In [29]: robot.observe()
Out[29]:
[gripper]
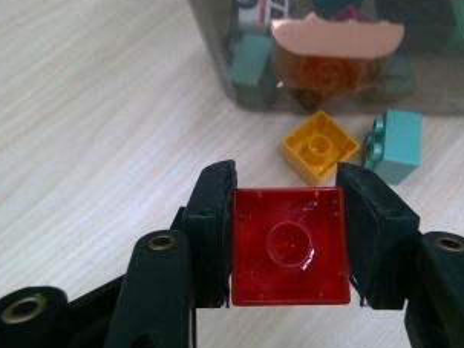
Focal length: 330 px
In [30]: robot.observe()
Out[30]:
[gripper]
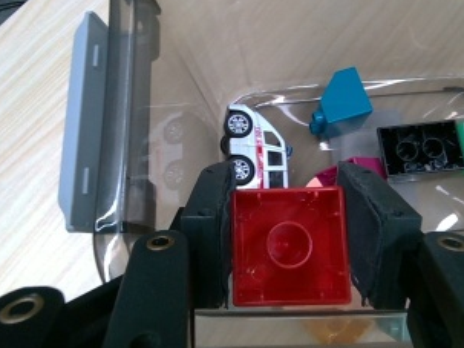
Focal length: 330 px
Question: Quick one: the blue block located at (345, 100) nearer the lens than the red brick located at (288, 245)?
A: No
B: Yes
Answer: A: No

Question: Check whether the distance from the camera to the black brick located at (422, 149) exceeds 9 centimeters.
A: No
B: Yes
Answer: B: Yes

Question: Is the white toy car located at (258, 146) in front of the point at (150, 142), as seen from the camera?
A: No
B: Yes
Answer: A: No

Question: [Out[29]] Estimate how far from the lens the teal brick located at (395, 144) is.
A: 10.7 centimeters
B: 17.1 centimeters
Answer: B: 17.1 centimeters

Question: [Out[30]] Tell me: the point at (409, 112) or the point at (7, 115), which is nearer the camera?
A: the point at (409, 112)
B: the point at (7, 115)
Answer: A: the point at (409, 112)

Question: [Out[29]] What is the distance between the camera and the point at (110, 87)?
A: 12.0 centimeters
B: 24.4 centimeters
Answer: B: 24.4 centimeters

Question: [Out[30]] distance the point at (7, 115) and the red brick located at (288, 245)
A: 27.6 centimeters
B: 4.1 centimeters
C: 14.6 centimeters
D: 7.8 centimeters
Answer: A: 27.6 centimeters

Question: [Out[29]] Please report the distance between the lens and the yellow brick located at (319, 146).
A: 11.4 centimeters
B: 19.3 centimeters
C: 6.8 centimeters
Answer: B: 19.3 centimeters

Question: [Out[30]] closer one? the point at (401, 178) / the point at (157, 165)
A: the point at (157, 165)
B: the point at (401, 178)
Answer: A: the point at (157, 165)

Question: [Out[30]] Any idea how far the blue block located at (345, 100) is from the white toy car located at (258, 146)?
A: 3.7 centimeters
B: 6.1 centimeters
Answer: B: 6.1 centimeters

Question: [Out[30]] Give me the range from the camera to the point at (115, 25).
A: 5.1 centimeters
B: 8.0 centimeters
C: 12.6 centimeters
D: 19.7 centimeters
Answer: C: 12.6 centimeters

